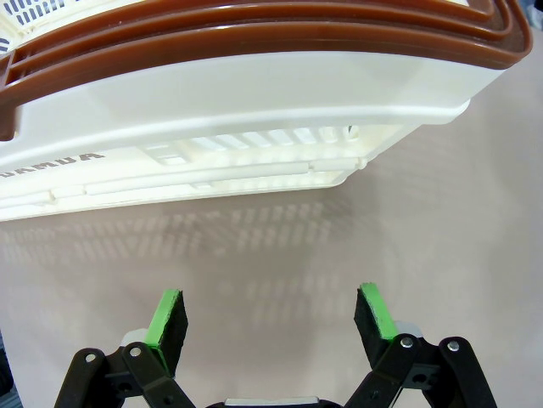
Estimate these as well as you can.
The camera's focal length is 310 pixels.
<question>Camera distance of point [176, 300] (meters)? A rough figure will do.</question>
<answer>Roughly 0.13 meters.</answer>
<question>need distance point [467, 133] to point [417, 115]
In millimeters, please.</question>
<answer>Roughly 243 millimeters.</answer>
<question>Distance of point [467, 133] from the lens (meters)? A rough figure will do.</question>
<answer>Roughly 0.27 meters.</answer>
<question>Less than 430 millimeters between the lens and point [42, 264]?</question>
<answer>Yes.</answer>
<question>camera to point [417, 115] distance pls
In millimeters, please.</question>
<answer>Roughly 86 millimeters.</answer>
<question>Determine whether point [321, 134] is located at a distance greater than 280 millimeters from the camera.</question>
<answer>No.</answer>
